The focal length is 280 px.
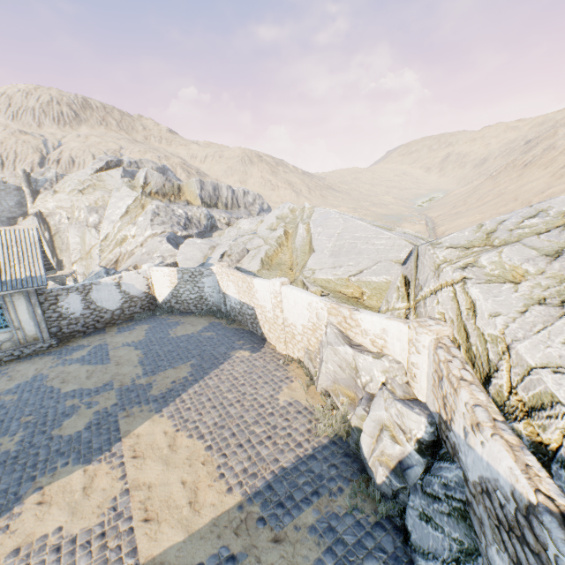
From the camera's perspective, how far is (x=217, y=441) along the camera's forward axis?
7.87 meters

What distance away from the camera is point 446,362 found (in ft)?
17.6

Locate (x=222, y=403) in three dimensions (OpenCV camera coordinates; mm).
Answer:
(-2025, 4036, 9461)

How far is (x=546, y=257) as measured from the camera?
22.4ft

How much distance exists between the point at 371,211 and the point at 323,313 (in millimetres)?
67009

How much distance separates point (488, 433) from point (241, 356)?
386 inches

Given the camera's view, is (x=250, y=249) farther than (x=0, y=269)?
Yes

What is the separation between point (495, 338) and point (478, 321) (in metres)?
0.59

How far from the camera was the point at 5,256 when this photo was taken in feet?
47.2

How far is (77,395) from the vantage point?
10.7m

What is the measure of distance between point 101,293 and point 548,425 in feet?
64.9

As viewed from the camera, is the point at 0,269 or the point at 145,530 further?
the point at 0,269

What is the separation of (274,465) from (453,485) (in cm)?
394

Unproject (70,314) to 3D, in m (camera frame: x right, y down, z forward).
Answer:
(-12.02, 1.83, 16.00)

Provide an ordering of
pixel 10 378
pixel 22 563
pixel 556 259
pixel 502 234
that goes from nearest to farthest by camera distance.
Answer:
pixel 22 563 < pixel 556 259 < pixel 502 234 < pixel 10 378

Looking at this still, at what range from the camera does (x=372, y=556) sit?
5016mm

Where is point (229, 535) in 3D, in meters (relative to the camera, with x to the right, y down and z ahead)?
(-1.03, 4.97, 5.55)

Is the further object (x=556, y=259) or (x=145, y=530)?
(x=556, y=259)

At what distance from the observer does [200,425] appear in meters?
8.55

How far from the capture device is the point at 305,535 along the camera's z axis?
5.43 metres

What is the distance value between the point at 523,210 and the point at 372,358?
6859 millimetres

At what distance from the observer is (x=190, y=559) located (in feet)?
17.2

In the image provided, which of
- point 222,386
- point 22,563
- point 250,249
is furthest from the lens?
point 250,249
